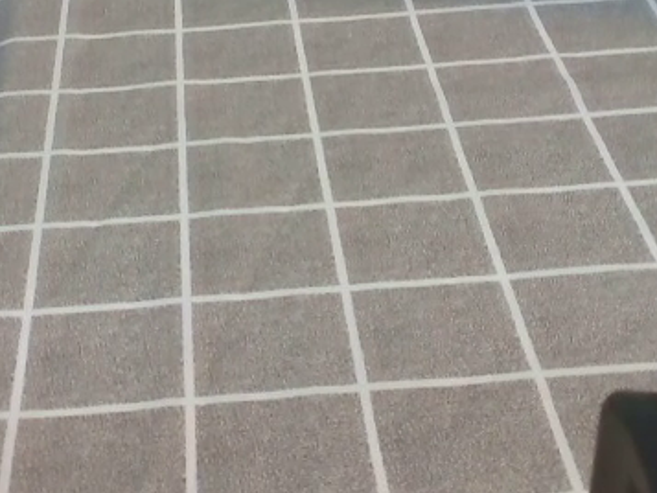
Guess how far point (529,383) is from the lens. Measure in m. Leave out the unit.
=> 0.338
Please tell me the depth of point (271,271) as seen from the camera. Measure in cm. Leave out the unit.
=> 37.2
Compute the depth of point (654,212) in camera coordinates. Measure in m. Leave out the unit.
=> 0.393
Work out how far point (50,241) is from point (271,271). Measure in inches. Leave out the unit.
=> 3.1
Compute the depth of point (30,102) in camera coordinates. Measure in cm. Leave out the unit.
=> 44.1
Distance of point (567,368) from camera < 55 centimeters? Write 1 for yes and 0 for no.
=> 1
